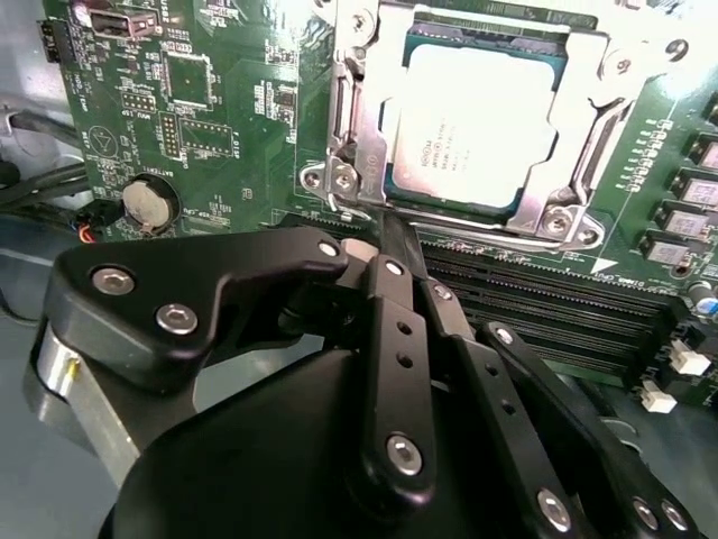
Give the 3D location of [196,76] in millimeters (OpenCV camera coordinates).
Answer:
(-54, -63, 148)

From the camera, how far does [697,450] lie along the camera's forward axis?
16.0cm

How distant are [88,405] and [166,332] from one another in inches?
0.71

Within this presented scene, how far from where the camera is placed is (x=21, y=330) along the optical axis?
0.173 m

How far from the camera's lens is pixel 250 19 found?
5.27 inches

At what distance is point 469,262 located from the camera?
0.161 metres

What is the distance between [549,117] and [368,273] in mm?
67

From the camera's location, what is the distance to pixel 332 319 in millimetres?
114

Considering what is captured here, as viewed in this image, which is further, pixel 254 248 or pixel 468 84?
pixel 468 84

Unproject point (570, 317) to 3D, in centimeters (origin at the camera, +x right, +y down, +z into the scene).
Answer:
(7.8, 1.9, 16.3)

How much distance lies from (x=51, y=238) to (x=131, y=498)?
21.4 centimetres

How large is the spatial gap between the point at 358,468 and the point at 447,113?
0.332ft

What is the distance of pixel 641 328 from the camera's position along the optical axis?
0.157 m

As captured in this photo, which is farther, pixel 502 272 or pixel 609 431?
pixel 502 272

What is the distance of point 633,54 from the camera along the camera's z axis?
113mm

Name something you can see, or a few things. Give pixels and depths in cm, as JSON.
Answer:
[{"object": "cpu", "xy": [477, 118], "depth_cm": 12.7}]

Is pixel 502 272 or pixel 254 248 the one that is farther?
pixel 502 272

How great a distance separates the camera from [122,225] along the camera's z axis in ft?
0.632
